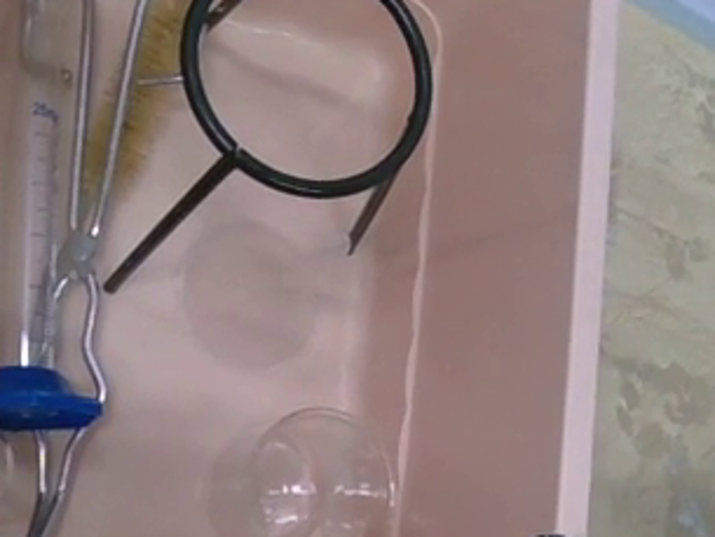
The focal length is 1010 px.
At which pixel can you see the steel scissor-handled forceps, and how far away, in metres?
(71, 263), 0.397 metres

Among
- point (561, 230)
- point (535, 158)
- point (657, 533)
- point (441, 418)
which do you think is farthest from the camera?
point (657, 533)

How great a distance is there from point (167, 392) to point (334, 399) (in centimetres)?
7.3

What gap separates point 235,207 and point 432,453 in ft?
0.444

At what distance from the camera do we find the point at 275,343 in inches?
16.85

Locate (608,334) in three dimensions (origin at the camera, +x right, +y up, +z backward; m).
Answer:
(0.121, -0.033, -0.493)

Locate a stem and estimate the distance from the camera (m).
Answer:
(312, 71), 0.462 m

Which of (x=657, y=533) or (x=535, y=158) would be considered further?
(x=657, y=533)

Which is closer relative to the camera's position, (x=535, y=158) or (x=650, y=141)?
(x=535, y=158)

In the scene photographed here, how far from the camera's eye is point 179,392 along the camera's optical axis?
1.340 feet

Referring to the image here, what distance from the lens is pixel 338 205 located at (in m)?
0.452

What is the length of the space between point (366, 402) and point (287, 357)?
0.130ft

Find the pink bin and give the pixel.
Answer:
(587, 170)

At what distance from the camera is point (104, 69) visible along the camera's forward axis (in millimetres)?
419

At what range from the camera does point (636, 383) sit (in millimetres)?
494

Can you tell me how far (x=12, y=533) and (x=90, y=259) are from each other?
0.111 m

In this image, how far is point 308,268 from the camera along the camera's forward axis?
0.441 m

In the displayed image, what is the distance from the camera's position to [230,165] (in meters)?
0.304

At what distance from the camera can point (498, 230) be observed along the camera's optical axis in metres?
0.374

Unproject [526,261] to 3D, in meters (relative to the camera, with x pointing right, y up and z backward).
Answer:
(0.057, 0.001, -0.349)
